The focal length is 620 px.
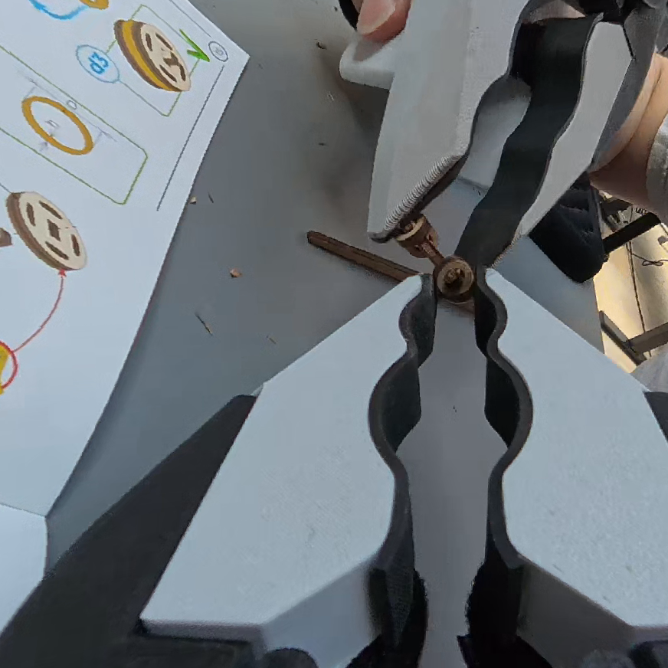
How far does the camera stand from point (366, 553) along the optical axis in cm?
7.2

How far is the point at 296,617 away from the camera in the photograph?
6.7cm

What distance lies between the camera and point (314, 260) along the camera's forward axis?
19.2 cm

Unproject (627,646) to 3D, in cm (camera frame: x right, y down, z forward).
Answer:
(3.0, 3.2, 5.8)

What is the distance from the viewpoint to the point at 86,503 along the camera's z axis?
0.121 metres

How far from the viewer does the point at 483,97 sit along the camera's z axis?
14.0cm

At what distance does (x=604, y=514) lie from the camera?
0.070 m

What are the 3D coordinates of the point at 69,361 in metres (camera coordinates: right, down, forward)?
(-0.045, 0.005, 0.125)

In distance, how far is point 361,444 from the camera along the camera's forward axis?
3.43 inches

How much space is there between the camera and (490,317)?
0.378ft

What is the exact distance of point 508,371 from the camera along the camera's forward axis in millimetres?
96
